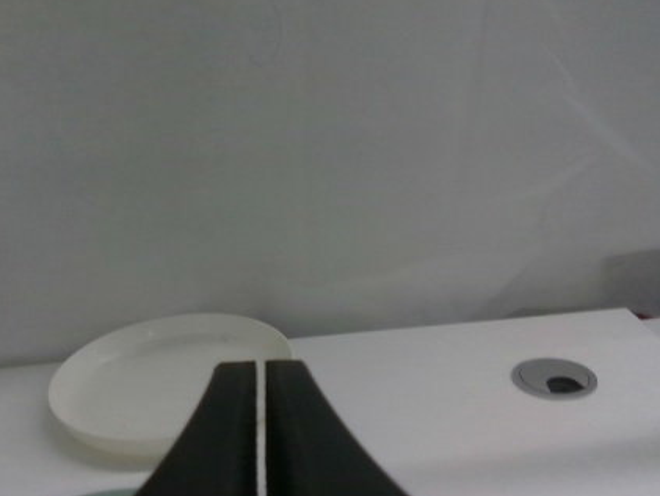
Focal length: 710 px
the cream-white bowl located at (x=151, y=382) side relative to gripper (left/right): left
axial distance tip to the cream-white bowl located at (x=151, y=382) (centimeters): 38
